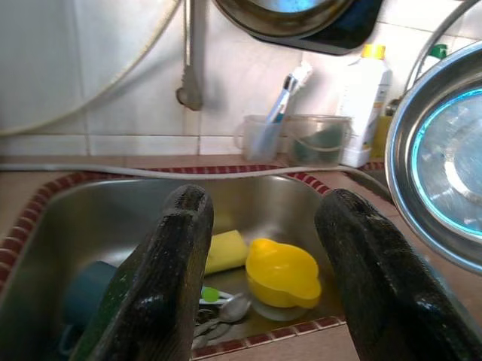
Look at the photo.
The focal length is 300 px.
How broad is the yellow cup? In millimeters, please.

105 millimeters.

